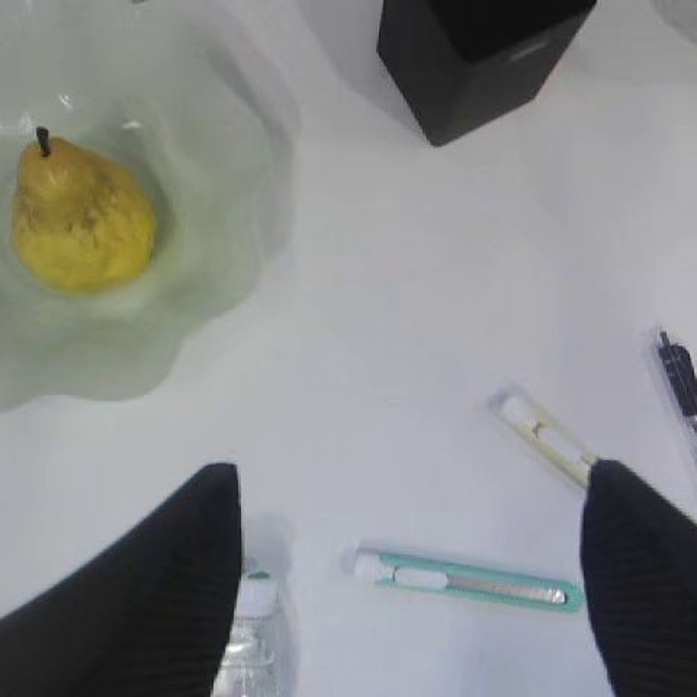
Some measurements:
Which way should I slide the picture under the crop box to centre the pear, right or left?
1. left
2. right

2.

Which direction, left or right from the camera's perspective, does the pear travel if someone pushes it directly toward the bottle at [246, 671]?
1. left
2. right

2.

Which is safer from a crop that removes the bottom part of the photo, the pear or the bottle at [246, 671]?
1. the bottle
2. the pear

2.

